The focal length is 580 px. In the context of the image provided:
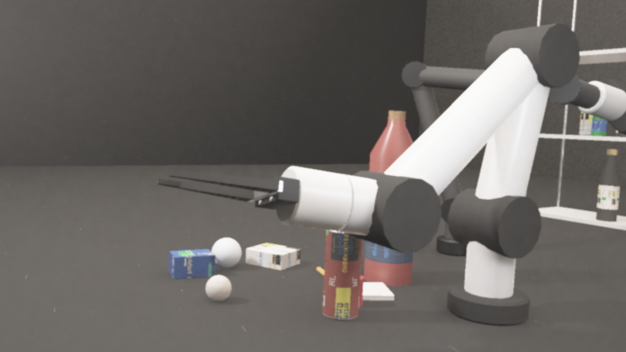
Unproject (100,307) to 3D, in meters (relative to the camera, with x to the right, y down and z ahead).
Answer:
(-0.312, 0.193, 0.837)

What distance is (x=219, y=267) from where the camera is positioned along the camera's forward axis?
1.101 m

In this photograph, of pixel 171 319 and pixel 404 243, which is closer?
pixel 404 243

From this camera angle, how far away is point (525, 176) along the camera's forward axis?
0.861 meters

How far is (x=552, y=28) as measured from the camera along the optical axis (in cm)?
83.7

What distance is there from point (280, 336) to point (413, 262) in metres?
0.532

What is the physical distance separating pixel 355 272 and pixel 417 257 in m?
0.478

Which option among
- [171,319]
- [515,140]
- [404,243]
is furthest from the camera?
[515,140]

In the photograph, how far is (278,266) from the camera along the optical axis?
3.618 feet

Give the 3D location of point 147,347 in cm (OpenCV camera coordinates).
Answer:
(-20.2, 21.0, 69.9)

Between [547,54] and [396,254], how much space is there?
0.413 m

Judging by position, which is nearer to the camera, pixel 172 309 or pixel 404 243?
pixel 404 243

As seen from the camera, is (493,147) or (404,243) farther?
(493,147)

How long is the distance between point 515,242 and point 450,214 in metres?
0.107

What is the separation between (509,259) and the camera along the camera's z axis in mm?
863

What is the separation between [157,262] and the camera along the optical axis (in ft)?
3.654

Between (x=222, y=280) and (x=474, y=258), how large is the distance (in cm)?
38.4

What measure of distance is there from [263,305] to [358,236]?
0.223 m

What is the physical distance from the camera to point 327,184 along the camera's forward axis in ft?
2.202

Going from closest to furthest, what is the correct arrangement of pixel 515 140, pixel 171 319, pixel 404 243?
1. pixel 404 243
2. pixel 171 319
3. pixel 515 140

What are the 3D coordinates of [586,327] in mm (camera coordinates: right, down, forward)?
(403, 224, 856)

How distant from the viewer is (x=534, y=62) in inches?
32.98

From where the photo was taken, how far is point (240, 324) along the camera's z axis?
796 millimetres
